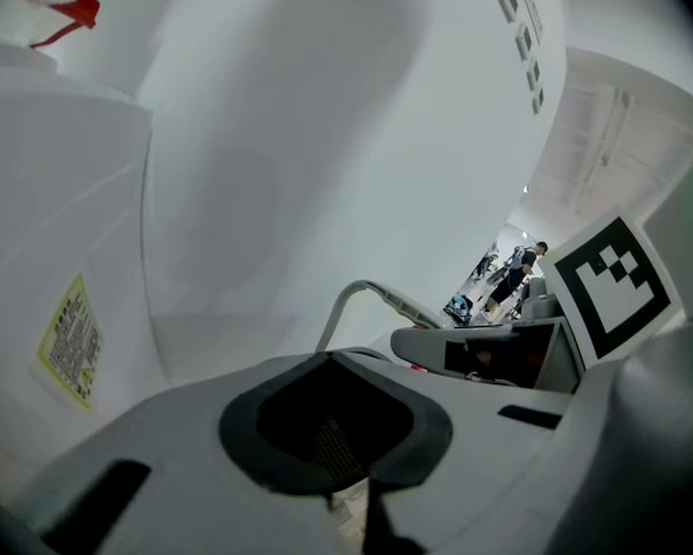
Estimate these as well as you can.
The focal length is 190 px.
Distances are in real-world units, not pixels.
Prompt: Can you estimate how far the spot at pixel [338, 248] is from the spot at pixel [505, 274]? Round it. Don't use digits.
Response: Four hundred six centimetres

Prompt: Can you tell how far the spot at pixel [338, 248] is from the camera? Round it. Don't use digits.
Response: Thirty-five centimetres

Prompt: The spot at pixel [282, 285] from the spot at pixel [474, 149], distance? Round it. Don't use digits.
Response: Fifty-four centimetres

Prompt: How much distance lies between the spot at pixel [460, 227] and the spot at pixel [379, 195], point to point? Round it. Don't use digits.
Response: Thirty-nine centimetres

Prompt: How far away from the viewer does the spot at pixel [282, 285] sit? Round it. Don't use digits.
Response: Thirty-four centimetres

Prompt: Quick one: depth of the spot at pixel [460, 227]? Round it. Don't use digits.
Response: Fifty-six centimetres

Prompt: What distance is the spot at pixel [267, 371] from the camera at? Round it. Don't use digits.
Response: Eight centimetres

